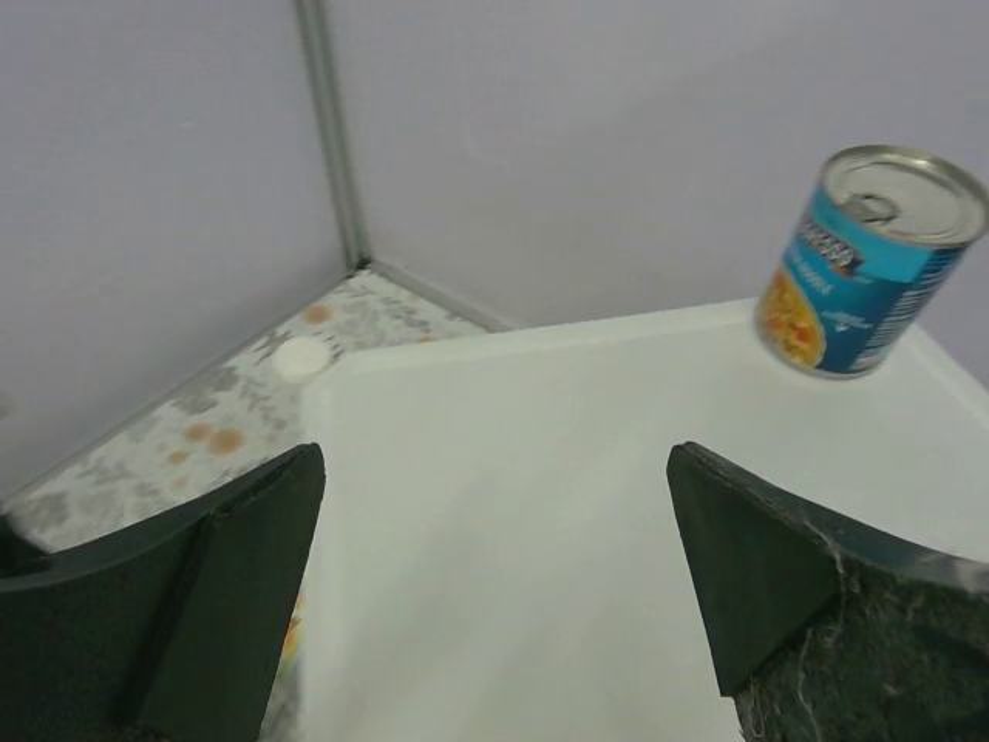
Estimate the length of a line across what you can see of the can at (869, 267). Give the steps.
Physical size ≈ 13.5 cm
Endpoints: (816, 375), (927, 154)
Apparent size = √((927 − 816)² + (375 − 154)²) = 247 px
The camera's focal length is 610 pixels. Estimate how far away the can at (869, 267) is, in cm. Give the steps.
Depth = focal length × physical size / apparent size = 610 × 13.5 / 247 = 33.3 cm
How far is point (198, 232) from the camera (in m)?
0.75
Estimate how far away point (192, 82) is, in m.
0.66
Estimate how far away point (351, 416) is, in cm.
34.2
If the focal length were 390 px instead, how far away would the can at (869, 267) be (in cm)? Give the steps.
Depth = focal length × physical size / apparent size = 390 × 13.5 / 247 = 21.3 cm
